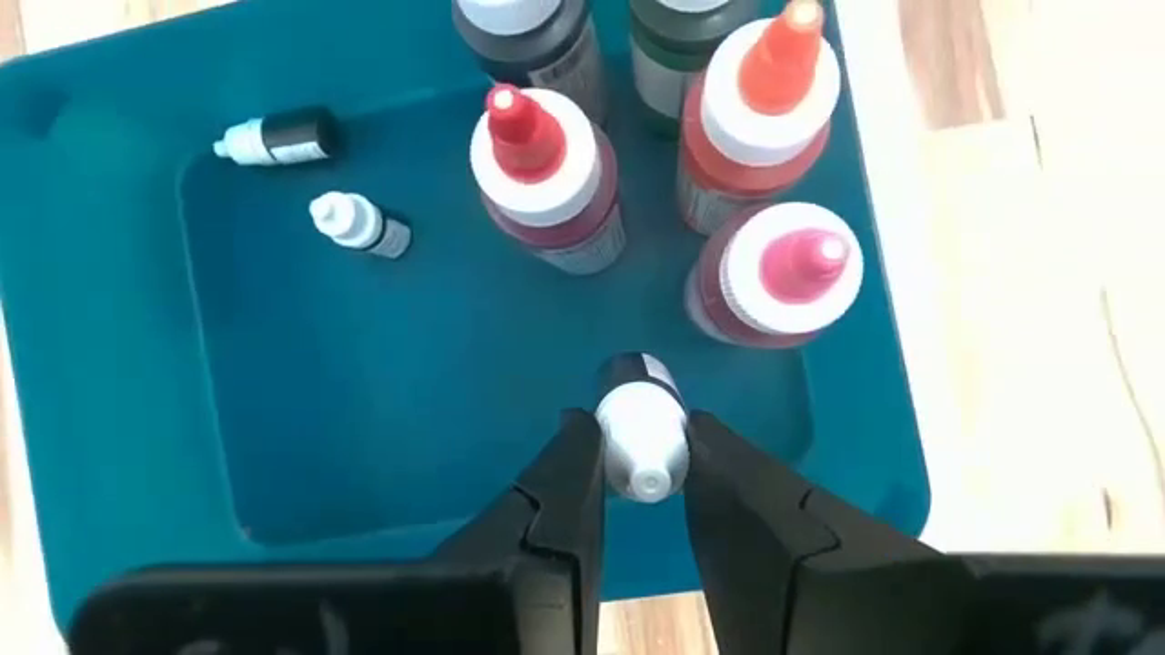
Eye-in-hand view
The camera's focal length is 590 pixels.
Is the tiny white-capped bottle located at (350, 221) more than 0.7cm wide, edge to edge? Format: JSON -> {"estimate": true}
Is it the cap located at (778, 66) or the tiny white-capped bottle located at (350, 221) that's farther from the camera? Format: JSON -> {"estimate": "tiny white-capped bottle"}
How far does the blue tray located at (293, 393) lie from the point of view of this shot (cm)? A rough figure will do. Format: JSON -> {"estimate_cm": 24}
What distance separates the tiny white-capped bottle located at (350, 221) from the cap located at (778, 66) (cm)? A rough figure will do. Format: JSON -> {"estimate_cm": 14}
